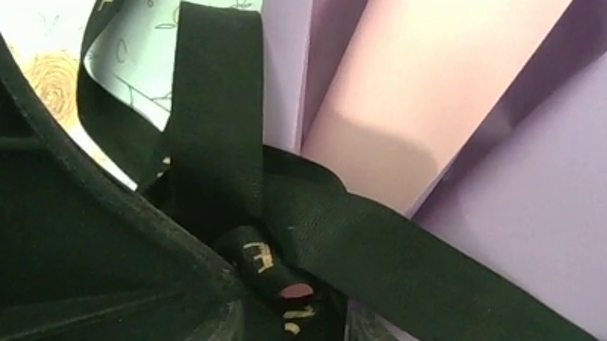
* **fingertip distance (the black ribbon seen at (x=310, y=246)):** 19 mm
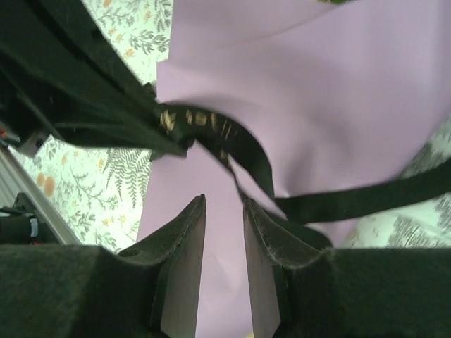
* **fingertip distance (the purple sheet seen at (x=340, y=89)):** 146 mm
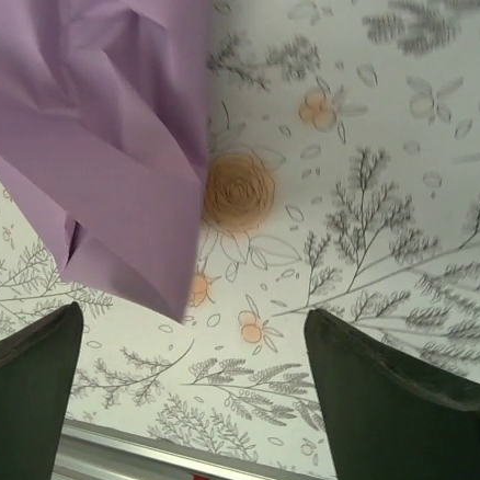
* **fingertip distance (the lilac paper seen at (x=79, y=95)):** 103 mm
